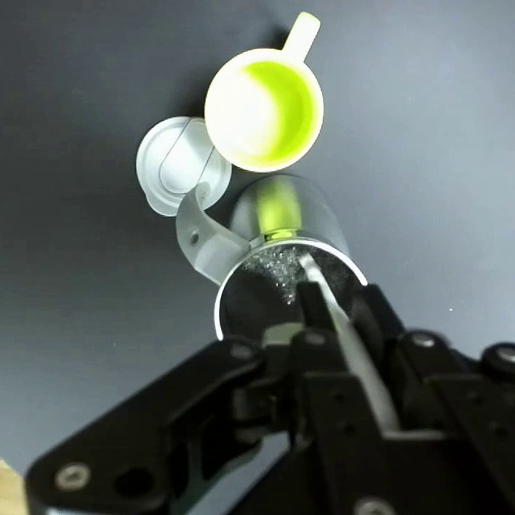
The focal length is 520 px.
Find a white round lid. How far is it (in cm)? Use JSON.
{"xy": [181, 162], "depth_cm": 47.4}
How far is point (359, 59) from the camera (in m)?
0.454
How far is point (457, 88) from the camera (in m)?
0.457
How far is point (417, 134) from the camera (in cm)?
47.0
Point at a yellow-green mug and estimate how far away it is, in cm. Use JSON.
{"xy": [263, 99], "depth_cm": 45.2}
